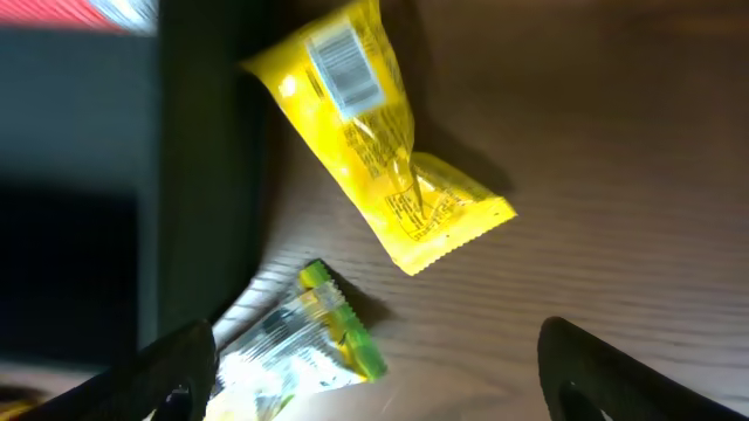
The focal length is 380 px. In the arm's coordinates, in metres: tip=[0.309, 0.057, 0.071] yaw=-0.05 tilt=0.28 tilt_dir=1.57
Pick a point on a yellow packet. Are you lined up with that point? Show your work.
Yellow packet: pixel (375, 135)
Going straight down, the gripper lands at: (374, 256)
Offset right in the image ~ 0.000 m
Offset up in the image ~ 0.054 m
Image right, in the arm's axes = (cos(yaw), sin(yaw)) = (cos(-0.05), sin(-0.05)) = (0.999, -0.050)
Image up, in the arm's axes = (-sin(yaw), cos(yaw)) = (0.050, 0.999)
Move = offset right * image right + offset up * image up = 0.000 * (0.999, -0.050) + 0.054 * (0.050, 0.999) = (0.003, 0.054) m
New position = tip + move = (0.309, 0.057) + (0.003, 0.054) = (0.312, 0.111) m
Length of the move = sqrt(0.003**2 + 0.054**2) = 0.054 m
Lined up (within 0.02 m)? 0.054 >= 0.02, so no
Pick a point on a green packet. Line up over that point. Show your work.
Green packet: pixel (299, 352)
Going straight down, the gripper lands at: (374, 256)
Offset right in the image ~ -0.032 m
Offset up in the image ~ -0.037 m
Image right, in the arm's axes = (cos(yaw), sin(yaw)) = (cos(-0.05), sin(-0.05)) = (0.999, -0.050)
Image up, in the arm's axes = (-sin(yaw), cos(yaw)) = (0.050, 0.999)
Move = offset right * image right + offset up * image up = -0.032 * (0.999, -0.050) + (-0.037) * (0.050, 0.999) = (-0.034, -0.035) m
New position = tip + move = (0.309, 0.057) + (-0.034, -0.035) = (0.275, 0.022) m
Length of the move = sqrt((-0.034)**2 + (-0.035)**2) = 0.049 m
Lined up already (within 0.02 m)? 0.049 >= 0.02, so no
